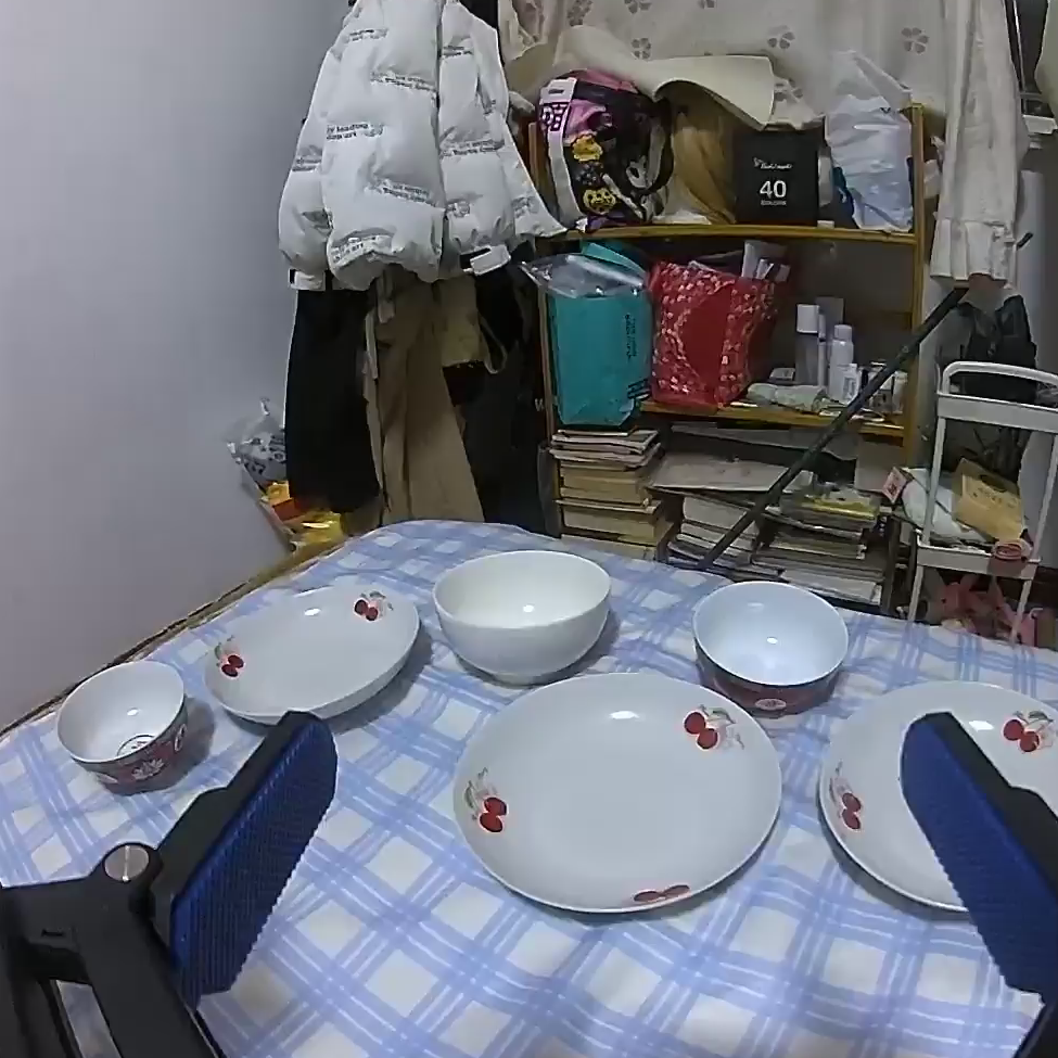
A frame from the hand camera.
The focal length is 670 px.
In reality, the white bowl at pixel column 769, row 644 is 11.0 cm wide.
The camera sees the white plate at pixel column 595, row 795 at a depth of 38.1 cm.
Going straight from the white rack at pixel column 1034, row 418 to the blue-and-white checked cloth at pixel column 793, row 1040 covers 82.3 cm.
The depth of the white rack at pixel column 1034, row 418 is 77.7 cm.
